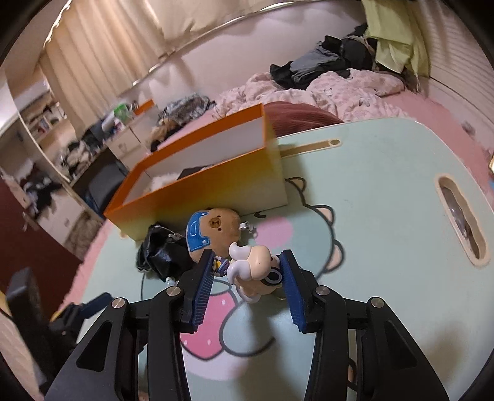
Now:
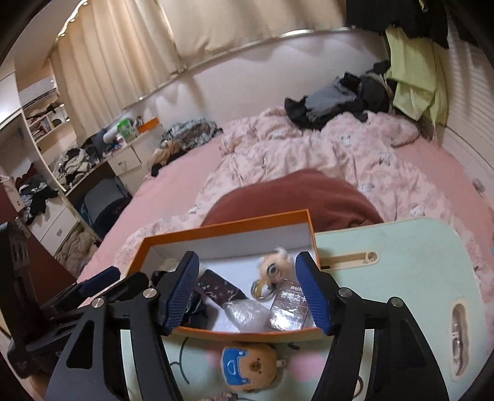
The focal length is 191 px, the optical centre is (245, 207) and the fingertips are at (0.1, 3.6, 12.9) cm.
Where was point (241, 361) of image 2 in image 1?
[202, 220]
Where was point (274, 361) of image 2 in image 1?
[237, 222]
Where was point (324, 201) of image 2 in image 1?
[290, 114]
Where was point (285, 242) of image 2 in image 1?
[249, 139]
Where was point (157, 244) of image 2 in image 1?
[149, 166]
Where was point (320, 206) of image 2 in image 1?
[285, 117]
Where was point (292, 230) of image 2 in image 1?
[250, 126]
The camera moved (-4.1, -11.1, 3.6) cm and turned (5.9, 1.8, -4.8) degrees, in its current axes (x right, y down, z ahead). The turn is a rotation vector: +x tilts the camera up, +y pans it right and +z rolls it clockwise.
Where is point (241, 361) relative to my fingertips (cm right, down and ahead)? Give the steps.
In image 1: (202, 220)
Lens distortion: too large to triangulate
Depth by eye ≈ 12.6 cm
Right of the camera ≈ -0.3 cm
Down from the camera ≈ 13.6 cm
Offset = (right, down, depth) - fingertips = (-0.3, 13.6, 12.6) - (0.1, 3.6, 12.9) = (-0.4, 10.0, -0.3) cm
Would closing now pinch that exact spot? no
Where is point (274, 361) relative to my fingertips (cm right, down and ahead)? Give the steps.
In image 1: (237, 222)
Lens distortion: too large to triangulate
Depth by eye ≈ 12.9 cm
Right of the camera ≈ 2.6 cm
Down from the camera ≈ 13.9 cm
Offset = (right, down, depth) - fingertips = (2.6, 13.9, 12.9) - (0.1, 3.6, 12.9) = (2.5, 10.3, 0.0) cm
Would closing now pinch that exact spot? no
